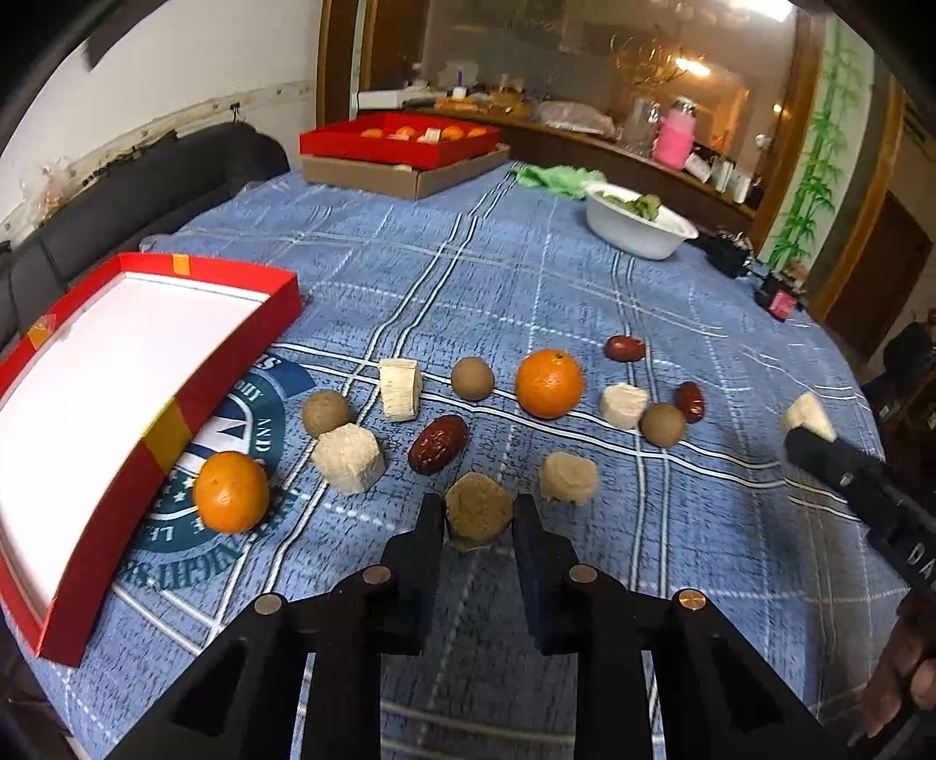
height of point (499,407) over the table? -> Its height is 0.0 inches.
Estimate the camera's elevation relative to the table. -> It's 5.4 inches up.
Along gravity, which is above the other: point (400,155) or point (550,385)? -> Point (400,155) is higher.
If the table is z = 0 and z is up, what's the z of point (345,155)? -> Its height is 1.8 inches.
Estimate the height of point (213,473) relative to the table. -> Its height is 1.0 inches.
